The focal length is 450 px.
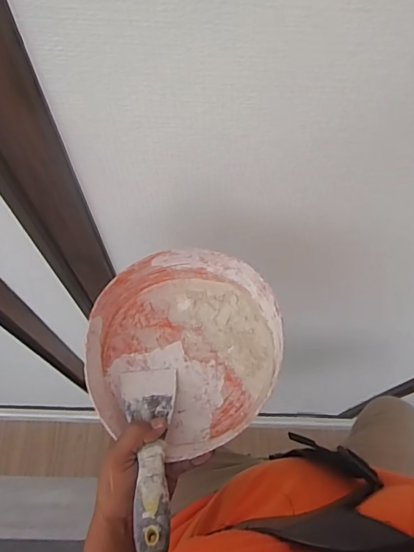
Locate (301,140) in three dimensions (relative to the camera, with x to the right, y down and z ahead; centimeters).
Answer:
(9.5, -13.5, 46.3)

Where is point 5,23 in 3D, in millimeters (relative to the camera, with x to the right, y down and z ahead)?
(-151, -188, 363)

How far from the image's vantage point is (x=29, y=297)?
852 mm

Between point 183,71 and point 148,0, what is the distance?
6.3 cm

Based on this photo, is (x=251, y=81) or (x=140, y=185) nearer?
(x=251, y=81)

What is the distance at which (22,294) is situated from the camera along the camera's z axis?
838 mm

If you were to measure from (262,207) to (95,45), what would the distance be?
265 mm

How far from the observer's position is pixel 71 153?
0.49m

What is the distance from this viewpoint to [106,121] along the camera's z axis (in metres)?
0.45

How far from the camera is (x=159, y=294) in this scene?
534 millimetres

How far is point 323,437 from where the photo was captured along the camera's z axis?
754 millimetres

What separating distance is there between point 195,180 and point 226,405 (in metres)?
0.26

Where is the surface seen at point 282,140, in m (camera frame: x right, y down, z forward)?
(0.076, -0.135, 0.464)

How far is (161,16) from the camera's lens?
35.3 cm

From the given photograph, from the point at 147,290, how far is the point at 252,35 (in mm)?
285

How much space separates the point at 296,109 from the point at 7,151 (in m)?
0.31

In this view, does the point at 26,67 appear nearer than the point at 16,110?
Yes

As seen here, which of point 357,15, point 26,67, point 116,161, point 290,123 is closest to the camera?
point 357,15

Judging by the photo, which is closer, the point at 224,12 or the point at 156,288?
the point at 224,12

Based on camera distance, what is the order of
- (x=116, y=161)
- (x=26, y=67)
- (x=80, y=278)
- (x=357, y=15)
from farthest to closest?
(x=80, y=278)
(x=116, y=161)
(x=26, y=67)
(x=357, y=15)

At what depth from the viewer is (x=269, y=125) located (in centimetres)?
44.7

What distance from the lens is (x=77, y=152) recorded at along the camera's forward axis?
489mm

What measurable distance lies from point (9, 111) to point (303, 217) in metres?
0.35
